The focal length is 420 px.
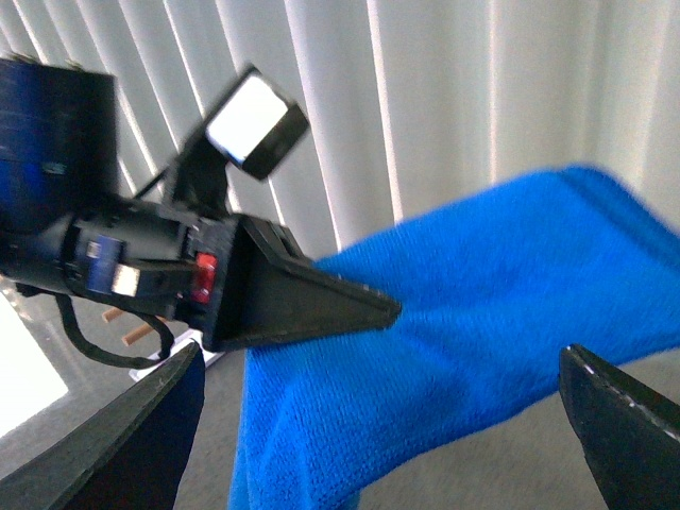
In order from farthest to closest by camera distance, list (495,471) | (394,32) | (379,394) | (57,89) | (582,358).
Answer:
(394,32)
(495,471)
(57,89)
(379,394)
(582,358)

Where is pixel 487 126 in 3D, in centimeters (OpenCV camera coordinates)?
(19.5, -17.7, 55.8)

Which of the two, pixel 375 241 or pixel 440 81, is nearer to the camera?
pixel 375 241

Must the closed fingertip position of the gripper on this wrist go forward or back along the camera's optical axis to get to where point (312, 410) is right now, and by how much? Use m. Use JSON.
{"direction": "forward", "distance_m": 0.048}

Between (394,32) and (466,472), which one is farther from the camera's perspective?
(394,32)

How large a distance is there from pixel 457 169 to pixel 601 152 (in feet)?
0.606

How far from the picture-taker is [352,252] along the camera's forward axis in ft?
0.629

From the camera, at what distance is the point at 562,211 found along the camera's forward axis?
180mm

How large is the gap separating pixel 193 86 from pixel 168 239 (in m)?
0.799

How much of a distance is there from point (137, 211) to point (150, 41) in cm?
86.6

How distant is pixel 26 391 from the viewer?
70.8cm

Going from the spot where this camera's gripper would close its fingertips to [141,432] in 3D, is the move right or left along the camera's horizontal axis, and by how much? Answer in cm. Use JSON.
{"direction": "left", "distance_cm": 4.3}

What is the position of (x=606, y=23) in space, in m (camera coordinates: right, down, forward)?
(0.270, -0.240, 0.425)

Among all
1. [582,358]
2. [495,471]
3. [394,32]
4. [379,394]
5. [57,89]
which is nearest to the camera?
[582,358]

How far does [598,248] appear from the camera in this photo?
170 millimetres

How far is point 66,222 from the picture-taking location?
0.187m

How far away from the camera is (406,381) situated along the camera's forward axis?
14.9cm

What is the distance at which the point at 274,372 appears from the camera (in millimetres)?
172

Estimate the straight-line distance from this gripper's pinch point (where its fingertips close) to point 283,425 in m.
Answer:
0.071

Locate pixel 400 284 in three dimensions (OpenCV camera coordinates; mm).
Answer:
(26, 10, 181)

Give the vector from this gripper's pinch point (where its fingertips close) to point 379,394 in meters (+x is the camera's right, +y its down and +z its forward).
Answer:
(0.006, 0.024, 0.046)

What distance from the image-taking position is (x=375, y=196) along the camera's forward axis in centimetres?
73.1

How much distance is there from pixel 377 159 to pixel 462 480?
473 millimetres

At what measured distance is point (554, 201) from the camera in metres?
0.184

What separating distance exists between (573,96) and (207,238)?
467 mm

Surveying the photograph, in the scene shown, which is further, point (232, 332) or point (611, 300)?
point (232, 332)

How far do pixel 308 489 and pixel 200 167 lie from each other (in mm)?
147
